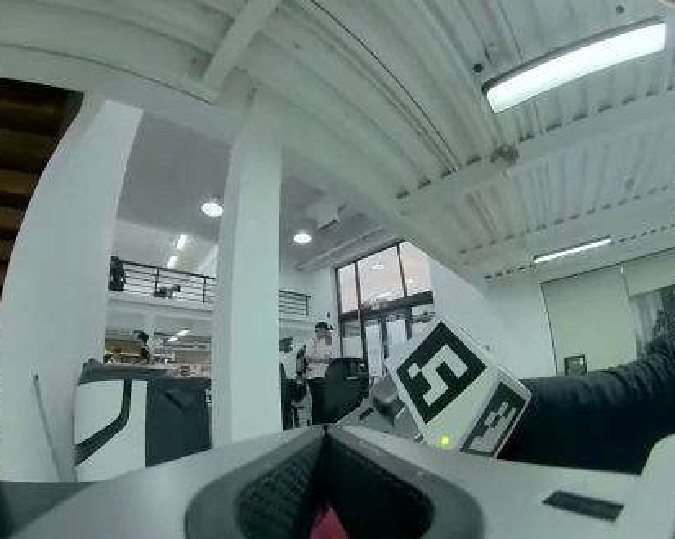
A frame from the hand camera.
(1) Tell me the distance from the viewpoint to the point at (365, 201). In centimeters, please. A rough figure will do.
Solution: 217 cm
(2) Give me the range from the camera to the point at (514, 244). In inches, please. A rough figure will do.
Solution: 133 in
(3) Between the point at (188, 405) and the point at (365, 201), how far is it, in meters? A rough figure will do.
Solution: 1.99 m
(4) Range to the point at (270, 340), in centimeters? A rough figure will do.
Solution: 97 cm
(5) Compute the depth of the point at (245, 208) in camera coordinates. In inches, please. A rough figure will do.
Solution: 43 in
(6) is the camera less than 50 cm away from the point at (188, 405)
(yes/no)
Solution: No
